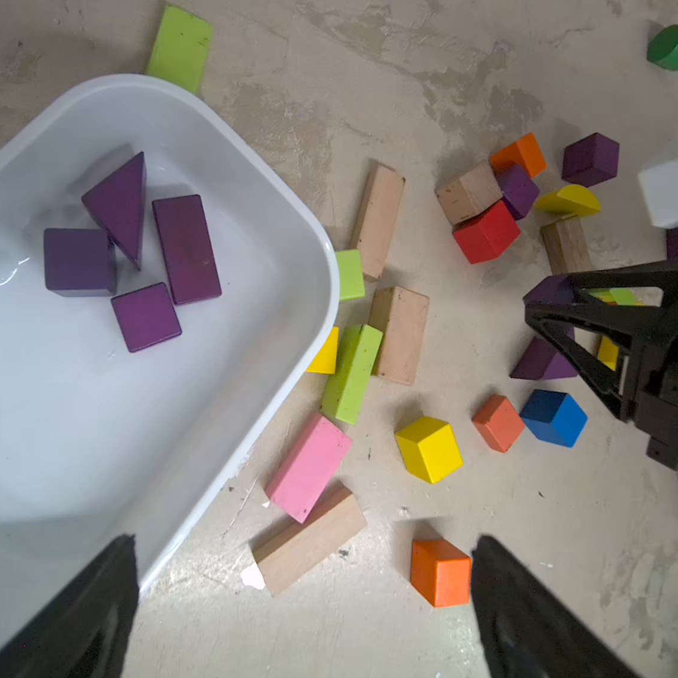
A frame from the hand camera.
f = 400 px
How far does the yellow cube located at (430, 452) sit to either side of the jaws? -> Right: 83 millimeters
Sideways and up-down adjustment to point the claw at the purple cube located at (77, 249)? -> Left: 116 millimeters and up: 29 millimeters
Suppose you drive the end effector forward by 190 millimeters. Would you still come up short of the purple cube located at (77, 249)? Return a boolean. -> False
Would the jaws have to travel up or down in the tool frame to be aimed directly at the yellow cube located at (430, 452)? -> Down
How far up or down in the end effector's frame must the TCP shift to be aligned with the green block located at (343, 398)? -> Down: 63 millimeters
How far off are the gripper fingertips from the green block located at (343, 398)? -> About 157 millimeters
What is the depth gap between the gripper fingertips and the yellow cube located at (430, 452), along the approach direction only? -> About 141 millimeters
